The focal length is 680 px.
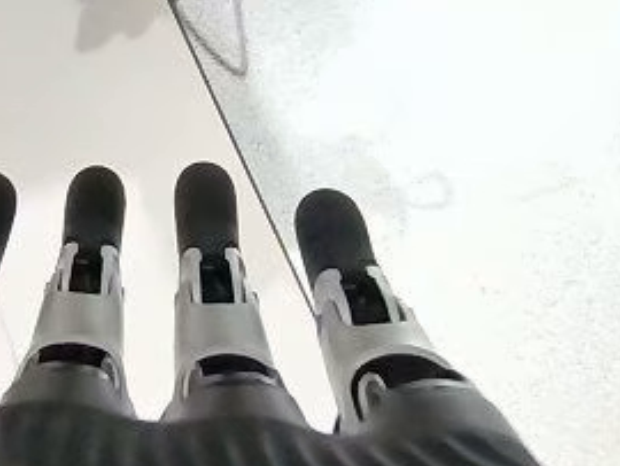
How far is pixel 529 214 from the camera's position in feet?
2.12

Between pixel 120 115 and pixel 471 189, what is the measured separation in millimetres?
368

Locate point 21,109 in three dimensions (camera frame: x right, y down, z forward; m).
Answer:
(-0.113, -0.050, 0.256)

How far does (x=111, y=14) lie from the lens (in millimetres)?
381

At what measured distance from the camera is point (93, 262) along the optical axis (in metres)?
0.11

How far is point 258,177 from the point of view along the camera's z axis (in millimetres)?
636

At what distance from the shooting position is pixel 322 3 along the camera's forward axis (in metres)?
0.59

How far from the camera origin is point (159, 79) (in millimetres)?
425

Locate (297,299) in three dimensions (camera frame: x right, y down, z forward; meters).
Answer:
(-0.010, 0.050, 0.537)

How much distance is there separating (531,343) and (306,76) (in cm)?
30.1

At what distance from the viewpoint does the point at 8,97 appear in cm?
25.0

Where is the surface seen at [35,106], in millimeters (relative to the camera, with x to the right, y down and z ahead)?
(-112, -53, 267)

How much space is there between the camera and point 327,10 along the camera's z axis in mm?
592

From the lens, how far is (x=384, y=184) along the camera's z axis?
63.9 centimetres
